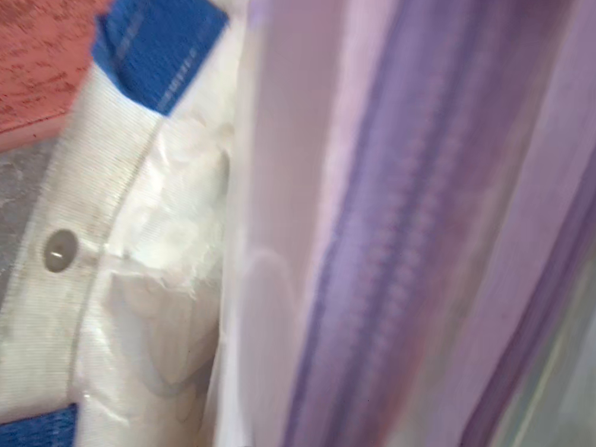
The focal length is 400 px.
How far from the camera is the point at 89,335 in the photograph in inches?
5.44

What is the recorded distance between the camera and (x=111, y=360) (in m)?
0.15

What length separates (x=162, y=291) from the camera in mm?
170

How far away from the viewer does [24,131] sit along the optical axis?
0.41 metres

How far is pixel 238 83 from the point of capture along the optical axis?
0.15 metres

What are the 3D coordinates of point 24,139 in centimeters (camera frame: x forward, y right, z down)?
(41.0, -30.1, -8.6)

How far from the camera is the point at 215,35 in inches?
5.33

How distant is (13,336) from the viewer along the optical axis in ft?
0.38

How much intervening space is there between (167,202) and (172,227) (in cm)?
1.2

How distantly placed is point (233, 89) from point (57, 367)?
0.370ft

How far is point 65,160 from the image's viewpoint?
0.12 m

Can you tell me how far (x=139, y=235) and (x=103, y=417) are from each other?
2.65 inches

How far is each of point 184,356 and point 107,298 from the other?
58 mm

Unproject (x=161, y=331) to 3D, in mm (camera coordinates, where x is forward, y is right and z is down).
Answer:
(171, -62, 45)

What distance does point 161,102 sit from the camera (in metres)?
0.13

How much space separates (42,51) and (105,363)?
0.30 metres

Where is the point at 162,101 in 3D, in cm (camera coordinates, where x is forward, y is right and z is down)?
(13.3, -4.7, -3.8)
